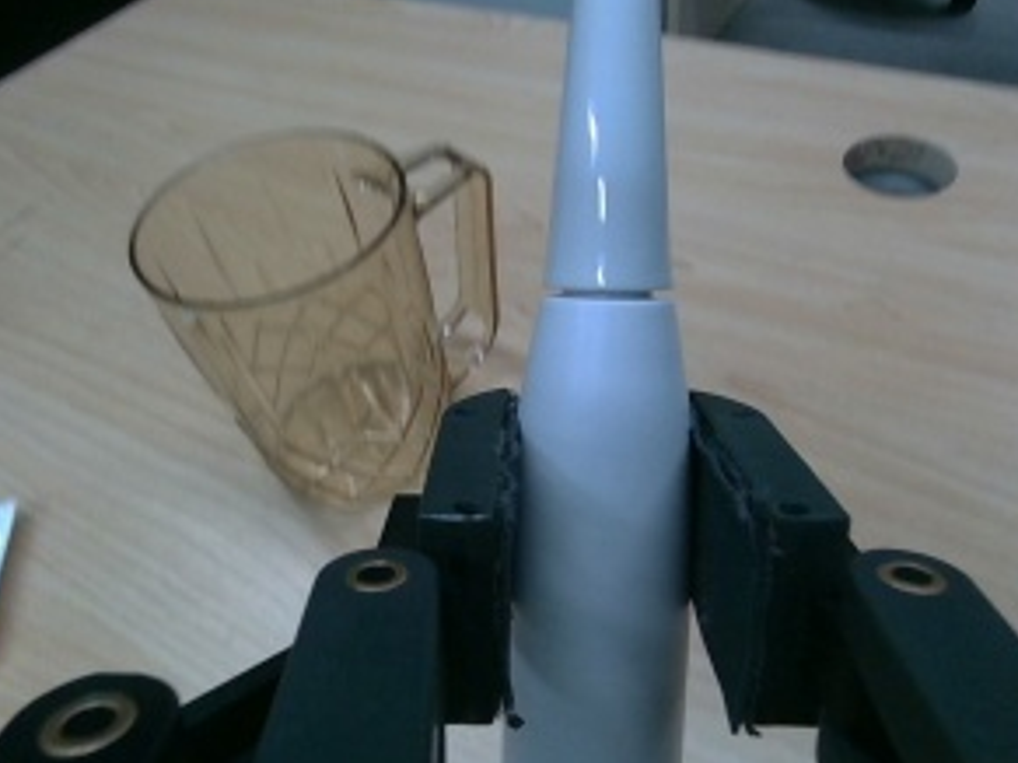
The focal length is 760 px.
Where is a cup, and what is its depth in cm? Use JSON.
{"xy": [278, 250], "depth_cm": 25.3}
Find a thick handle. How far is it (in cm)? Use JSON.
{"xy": [474, 316], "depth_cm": 29.4}
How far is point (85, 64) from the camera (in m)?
0.506
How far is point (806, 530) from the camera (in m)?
0.073
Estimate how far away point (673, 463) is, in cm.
9.2
